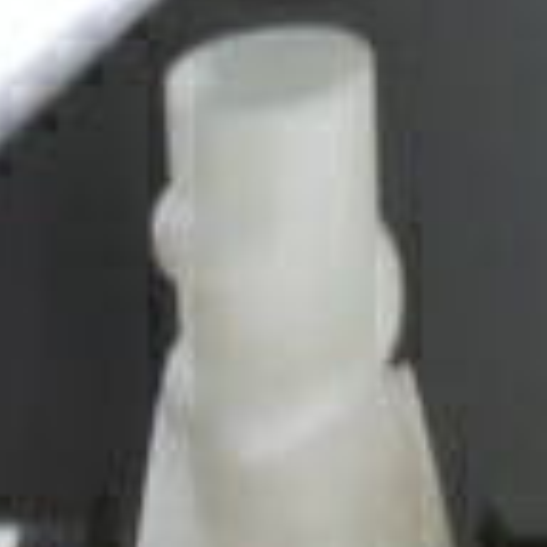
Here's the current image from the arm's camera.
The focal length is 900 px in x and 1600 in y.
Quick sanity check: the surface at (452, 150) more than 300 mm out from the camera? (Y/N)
N.
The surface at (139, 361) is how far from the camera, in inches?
Approximately 6 in.
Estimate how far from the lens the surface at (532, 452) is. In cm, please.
Its depth is about 17 cm.
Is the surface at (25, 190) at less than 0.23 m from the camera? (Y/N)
Y.
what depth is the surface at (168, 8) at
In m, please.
Looks like 0.15 m.
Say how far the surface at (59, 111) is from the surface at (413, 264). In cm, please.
Somewhere around 7 cm.
